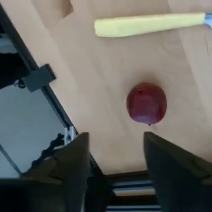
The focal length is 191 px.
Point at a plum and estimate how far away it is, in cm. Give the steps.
Pixel: (147, 104)
Edges: (147, 82), (147, 124)
Apparent size = 124 - 82 = 42 px
Real size: about 4.7 cm
Distance = focal length * real size / apparent size = 191 * 4.7 / 42 = 21.4 cm
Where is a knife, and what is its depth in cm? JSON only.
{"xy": [161, 24], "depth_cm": 18.2}
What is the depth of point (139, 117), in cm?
20.6
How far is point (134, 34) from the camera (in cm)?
19.6
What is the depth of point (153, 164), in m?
0.090
